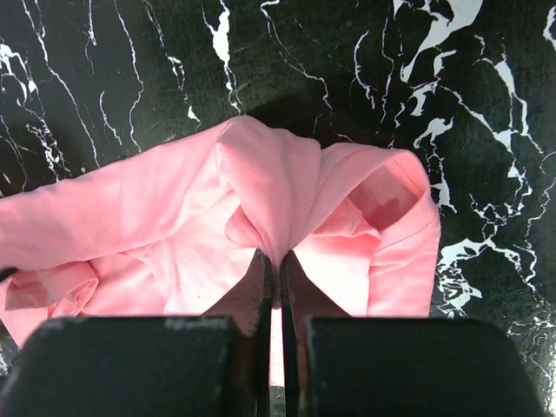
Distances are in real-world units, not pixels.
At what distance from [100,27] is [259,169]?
17.6 cm

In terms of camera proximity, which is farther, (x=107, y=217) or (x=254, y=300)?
(x=107, y=217)

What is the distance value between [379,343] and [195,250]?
25.4 cm

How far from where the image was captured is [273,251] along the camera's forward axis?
136 millimetres

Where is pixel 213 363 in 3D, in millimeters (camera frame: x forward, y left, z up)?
(33, 7, -15)

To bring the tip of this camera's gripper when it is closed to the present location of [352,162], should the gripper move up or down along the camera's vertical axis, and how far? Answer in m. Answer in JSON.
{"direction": "up", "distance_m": 0.046}

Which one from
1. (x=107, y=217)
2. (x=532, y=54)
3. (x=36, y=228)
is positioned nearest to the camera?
(x=532, y=54)

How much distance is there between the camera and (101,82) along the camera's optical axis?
246mm

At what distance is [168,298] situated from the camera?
0.306 meters

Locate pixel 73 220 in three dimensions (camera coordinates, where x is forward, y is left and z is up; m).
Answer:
(0.297, 0.183, -0.007)

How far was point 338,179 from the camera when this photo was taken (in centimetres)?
17.6

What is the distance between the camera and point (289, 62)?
19.9 cm

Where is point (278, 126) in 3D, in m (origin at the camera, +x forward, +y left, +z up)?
(0.216, 0.002, 0.054)

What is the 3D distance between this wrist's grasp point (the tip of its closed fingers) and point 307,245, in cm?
6.9

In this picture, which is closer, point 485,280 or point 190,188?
point 485,280

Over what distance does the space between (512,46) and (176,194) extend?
0.728 feet

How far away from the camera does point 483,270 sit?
20.9 centimetres

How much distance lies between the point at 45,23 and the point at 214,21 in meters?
0.136

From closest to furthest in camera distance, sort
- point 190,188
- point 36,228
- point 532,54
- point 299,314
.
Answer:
point 299,314, point 532,54, point 190,188, point 36,228

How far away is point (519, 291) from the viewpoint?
20.7 centimetres

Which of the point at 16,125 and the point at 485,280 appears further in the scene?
the point at 16,125

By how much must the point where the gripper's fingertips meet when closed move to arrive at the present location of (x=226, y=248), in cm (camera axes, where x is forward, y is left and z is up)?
(11.2, 4.0, -0.8)

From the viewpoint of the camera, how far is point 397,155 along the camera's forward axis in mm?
184

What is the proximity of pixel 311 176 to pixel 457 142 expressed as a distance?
0.088 metres

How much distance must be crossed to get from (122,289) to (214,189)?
0.544ft

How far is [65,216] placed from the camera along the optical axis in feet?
0.979

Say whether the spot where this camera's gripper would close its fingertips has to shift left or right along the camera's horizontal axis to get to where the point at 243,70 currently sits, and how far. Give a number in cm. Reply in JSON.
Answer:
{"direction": "left", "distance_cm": 2.2}
